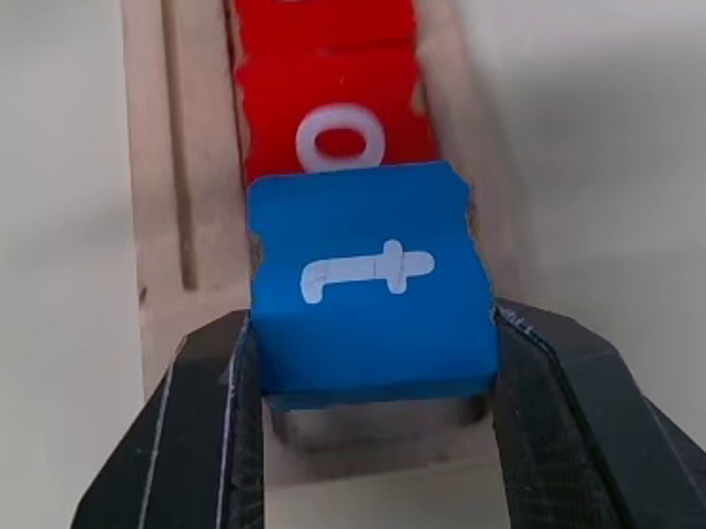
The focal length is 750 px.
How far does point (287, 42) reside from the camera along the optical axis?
5.16 inches

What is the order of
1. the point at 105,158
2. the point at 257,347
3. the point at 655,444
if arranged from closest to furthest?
1. the point at 655,444
2. the point at 257,347
3. the point at 105,158

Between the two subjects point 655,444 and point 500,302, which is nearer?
point 655,444

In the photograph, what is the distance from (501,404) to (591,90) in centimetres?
7.4

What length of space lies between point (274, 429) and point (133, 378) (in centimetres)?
2.4

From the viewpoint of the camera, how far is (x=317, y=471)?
106 mm

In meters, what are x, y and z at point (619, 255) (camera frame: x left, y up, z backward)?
(-0.044, 0.002, -0.128)

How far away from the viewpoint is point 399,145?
12.5cm

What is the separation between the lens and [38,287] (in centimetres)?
12.0

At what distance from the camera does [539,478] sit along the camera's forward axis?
7.7cm

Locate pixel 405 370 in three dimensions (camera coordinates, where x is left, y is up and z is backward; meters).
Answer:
(-0.006, -0.013, -0.093)

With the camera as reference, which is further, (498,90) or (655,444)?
(498,90)

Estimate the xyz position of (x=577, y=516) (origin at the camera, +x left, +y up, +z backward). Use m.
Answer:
(-0.020, -0.022, -0.067)

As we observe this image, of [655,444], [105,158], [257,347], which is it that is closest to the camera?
[655,444]

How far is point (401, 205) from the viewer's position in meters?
0.10

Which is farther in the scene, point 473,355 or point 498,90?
point 498,90

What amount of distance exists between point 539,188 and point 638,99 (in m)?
0.03

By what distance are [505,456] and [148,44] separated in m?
0.10

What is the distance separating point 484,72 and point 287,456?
7.8cm

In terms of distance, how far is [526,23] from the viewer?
0.14 m

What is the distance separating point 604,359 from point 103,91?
0.10 m

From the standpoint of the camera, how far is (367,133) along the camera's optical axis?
125 millimetres

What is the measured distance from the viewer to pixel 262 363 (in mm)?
94
